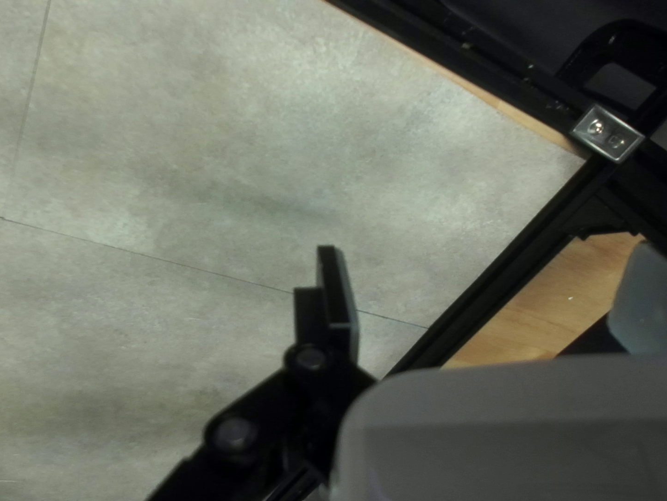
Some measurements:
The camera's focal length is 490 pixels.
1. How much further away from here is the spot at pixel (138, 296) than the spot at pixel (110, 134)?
About 7.0 cm
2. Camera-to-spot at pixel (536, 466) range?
About 7.1 cm
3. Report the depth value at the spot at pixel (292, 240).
About 30.8 cm
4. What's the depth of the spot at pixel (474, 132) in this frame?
About 28.8 cm
